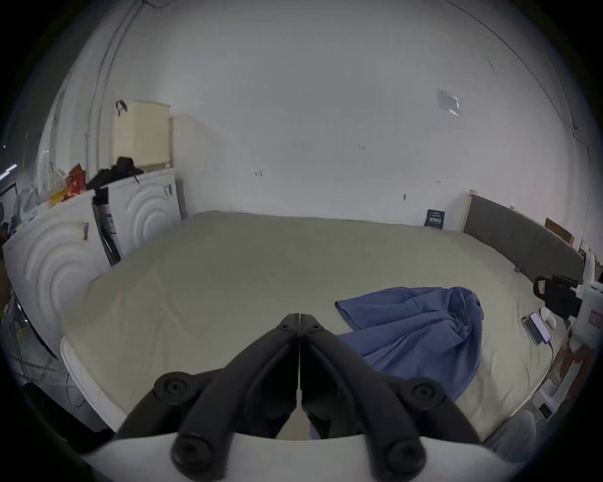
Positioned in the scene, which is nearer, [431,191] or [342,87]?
[342,87]

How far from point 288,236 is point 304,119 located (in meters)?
0.729

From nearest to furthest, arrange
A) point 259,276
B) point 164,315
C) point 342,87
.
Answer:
1. point 164,315
2. point 259,276
3. point 342,87

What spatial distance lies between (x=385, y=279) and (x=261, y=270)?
39.9 centimetres

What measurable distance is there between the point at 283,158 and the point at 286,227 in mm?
450

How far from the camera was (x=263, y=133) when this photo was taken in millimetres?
962

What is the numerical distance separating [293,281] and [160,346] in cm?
39.4

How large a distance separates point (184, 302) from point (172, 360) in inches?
6.88

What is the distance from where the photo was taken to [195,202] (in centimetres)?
117.2

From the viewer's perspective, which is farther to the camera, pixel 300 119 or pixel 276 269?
pixel 300 119

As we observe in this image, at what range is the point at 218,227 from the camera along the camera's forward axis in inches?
35.12

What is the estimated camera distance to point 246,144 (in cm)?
99.5

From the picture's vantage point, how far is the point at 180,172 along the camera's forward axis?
42.33 inches

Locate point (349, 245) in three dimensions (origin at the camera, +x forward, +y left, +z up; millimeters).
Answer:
(751, -203, -15)

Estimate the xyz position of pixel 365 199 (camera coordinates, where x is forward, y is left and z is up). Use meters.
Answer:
(1.092, -0.412, 0.276)

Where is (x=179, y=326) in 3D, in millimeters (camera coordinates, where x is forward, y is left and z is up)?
(320, 284, -198)

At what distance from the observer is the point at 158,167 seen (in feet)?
2.888

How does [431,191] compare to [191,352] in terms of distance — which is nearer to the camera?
[191,352]

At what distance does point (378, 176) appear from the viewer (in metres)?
1.023

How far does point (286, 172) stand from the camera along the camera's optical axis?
3.471 feet

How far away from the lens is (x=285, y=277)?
52.6 cm

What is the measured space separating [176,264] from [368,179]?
3.665ft

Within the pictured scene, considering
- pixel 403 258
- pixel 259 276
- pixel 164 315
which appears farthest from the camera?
pixel 403 258
